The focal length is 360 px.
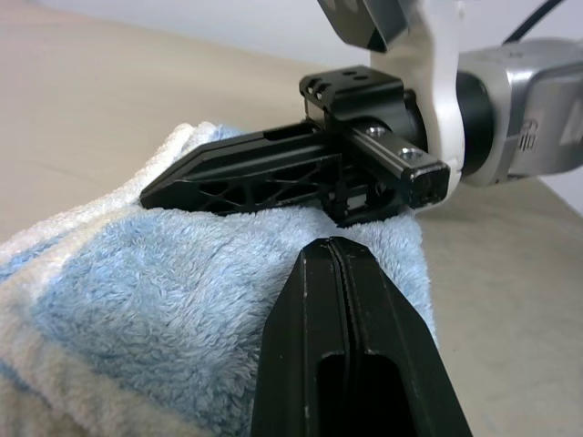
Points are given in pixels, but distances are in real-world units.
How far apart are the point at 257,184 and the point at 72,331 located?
0.213ft

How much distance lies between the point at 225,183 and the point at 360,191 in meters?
0.046

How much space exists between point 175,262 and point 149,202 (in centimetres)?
3.4

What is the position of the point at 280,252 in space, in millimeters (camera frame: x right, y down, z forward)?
(-3, 9, 100)

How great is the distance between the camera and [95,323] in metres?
0.076

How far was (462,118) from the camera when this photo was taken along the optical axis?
0.426 ft

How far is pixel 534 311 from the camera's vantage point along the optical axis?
141 millimetres

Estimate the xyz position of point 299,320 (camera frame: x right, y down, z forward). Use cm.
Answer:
(0.1, 1.8, 6.3)

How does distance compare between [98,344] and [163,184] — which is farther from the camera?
[163,184]

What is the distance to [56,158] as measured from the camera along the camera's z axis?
0.168 meters

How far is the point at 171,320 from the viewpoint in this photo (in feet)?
0.259

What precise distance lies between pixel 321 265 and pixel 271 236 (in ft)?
0.097

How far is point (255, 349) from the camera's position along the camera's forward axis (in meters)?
0.078

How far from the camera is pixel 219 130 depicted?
0.181 meters

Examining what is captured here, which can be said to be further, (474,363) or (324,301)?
(474,363)

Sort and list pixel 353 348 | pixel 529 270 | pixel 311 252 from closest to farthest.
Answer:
pixel 353 348 < pixel 311 252 < pixel 529 270

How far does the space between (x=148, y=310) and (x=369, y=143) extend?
3.04 inches

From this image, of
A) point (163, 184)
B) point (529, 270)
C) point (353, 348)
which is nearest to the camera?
point (353, 348)

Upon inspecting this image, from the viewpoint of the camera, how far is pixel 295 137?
126mm

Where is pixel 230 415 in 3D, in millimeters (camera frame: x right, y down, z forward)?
(-12, 38, 70)

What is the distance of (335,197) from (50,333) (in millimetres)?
89

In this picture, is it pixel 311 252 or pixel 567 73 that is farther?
pixel 567 73

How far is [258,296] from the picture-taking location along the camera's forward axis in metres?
0.087
